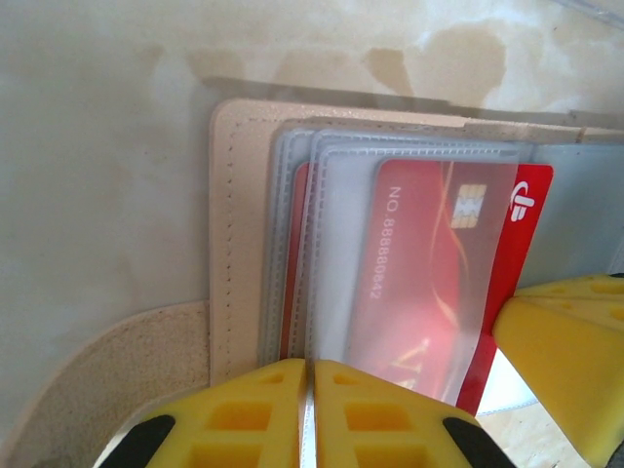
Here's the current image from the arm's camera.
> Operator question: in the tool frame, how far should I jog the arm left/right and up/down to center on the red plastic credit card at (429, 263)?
30 mm to the right / 24 mm up
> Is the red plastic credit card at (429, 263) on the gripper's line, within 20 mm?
no
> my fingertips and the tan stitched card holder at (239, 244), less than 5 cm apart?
yes
